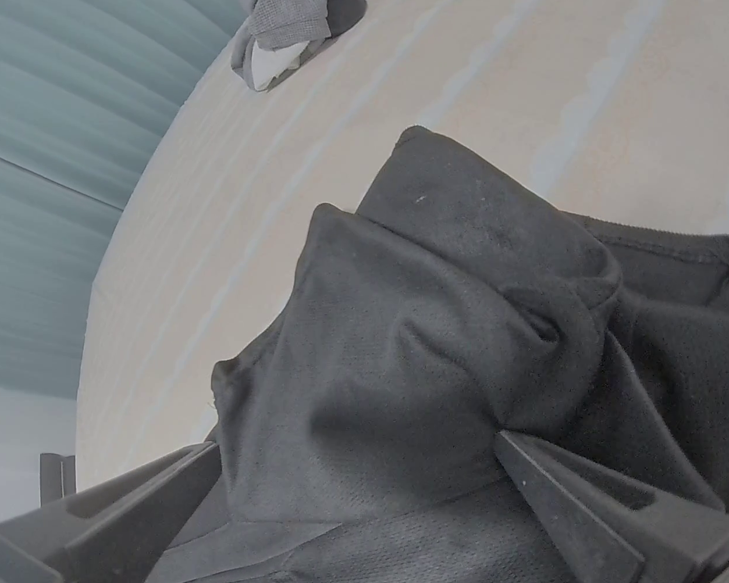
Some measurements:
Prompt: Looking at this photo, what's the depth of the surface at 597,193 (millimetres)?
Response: roughly 97 mm

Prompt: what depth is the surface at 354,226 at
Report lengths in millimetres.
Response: roughly 146 mm

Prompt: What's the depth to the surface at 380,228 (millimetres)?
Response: roughly 140 mm

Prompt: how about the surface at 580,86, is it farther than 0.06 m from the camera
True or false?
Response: true

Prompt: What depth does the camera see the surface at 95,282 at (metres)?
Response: roughly 1.059 m

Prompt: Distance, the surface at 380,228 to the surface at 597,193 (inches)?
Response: roughly 3.7 in

